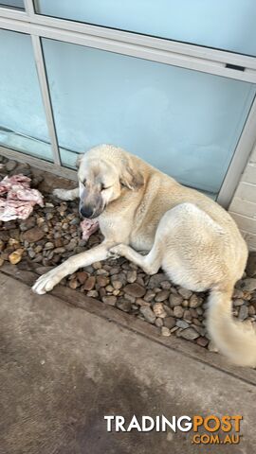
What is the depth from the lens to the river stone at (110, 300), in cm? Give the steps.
Opposite edges: (102, 300), (116, 300)
Physical size across the view ~ 11.1 cm
Apparent size = 116 - 102 = 14 px
Focal length ~ 300 px
Depth = focal length * physical size / apparent size = 300 * 11.1 / 14 = 237.9 cm
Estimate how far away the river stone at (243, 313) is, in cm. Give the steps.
Opposite edges: (244, 304), (242, 320)
Physical size across the view ~ 12.3 cm
Apparent size = sqrt((244 - 242)**2 + (320 - 304)**2) = 16 px
Depth = focal length * physical size / apparent size = 300 * 12.3 / 16 = 230.6 cm
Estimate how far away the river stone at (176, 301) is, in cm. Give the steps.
Opposite edges: (168, 300), (182, 300)
Physical size across the view ~ 10.6 cm
Apparent size = 182 - 168 = 14 px
Depth = focal length * physical size / apparent size = 300 * 10.6 / 14 = 227.1 cm
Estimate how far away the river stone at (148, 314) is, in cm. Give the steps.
Opposite edges: (142, 305), (154, 323)
Physical size across the view ~ 15.3 cm
Apparent size = sqrt((154 - 142)**2 + (323 - 305)**2) = 22 px
Depth = focal length * physical size / apparent size = 300 * 15.3 / 22 = 208.6 cm
